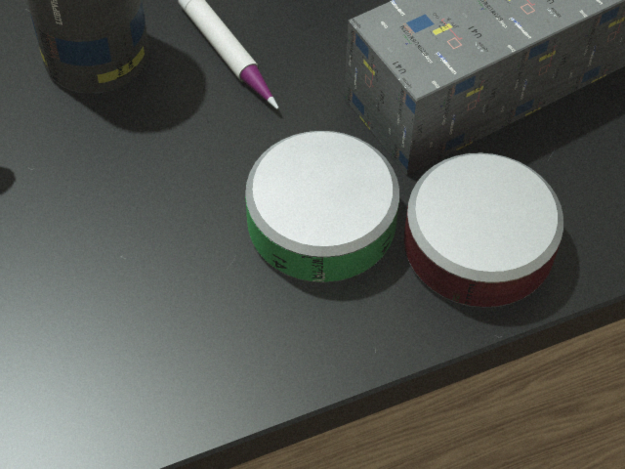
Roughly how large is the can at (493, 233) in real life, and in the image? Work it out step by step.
Physical size ≈ 8.3 cm
Edge pixels: (408, 205), (555, 254)
Apparent size = sqrt((555 - 408)^2 + (254 - 205)^2) = 155 px
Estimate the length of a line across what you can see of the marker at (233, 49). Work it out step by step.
Physical size ≈ 1.5 cm
Edge pixels: (222, 58), (241, 44)
Apparent size = sqrt((241 - 222)^2 + (58 - 44)^2) = 24 px
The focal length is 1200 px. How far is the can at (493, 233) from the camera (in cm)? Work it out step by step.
Distance from the camera = focal length * physical size / apparent size = 1200 * 8.3 / 155 = 64.3 cm
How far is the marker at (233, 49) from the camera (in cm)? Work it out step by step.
Distance from the camera = focal length * physical size / apparent size = 1200 * 1.5 / 24 = 75.0 cm
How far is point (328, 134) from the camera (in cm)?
67.9
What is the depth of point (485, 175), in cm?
66.4
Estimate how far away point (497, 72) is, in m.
0.674
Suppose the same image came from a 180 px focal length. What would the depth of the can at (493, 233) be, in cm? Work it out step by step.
Distance from the camera = focal length * physical size / apparent size = 180 * 8.3 / 155 = 9.6 cm
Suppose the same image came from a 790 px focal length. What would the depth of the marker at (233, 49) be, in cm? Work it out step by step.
Distance from the camera = focal length * physical size / apparent size = 790 * 1.5 / 24 = 49.4 cm
